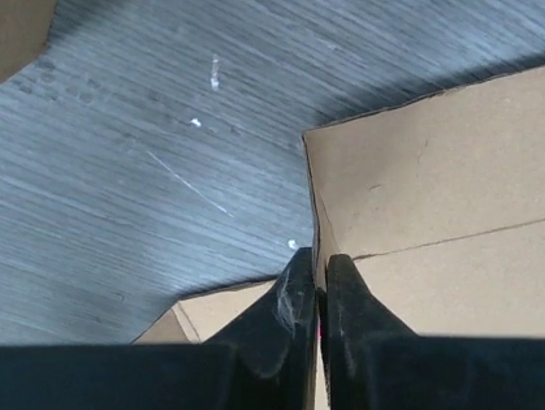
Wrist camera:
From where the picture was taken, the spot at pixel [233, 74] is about 6 inches away.
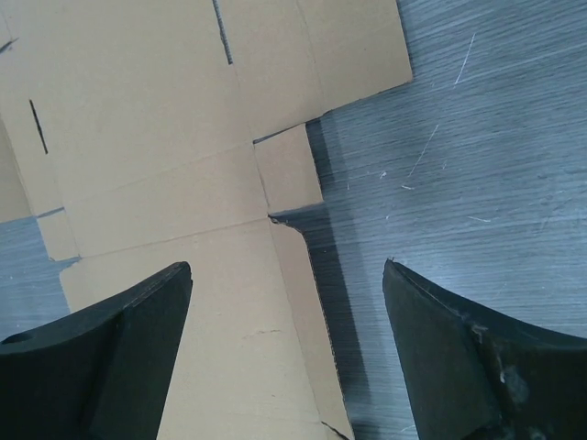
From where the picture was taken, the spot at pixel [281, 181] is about 11 inches away.
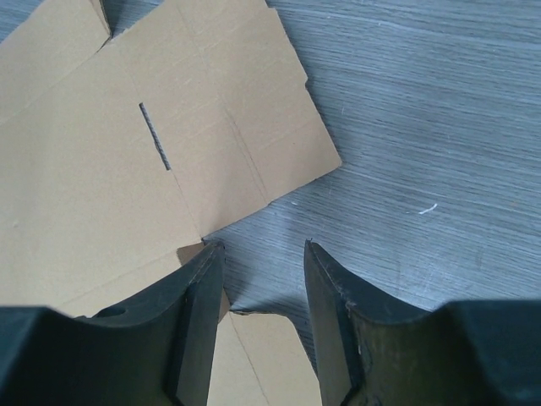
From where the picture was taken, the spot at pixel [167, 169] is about 10 inches away.
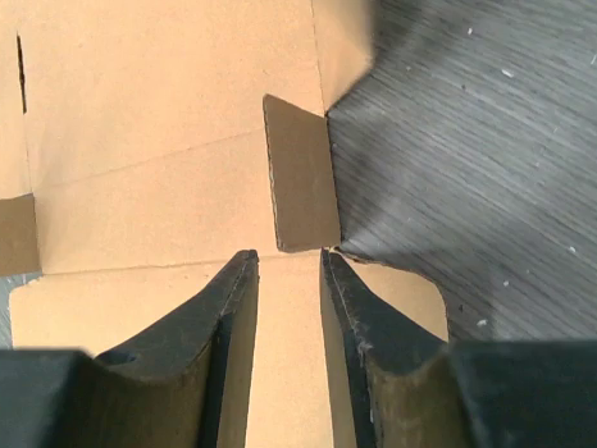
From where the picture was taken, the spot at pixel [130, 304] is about 12 inches away.
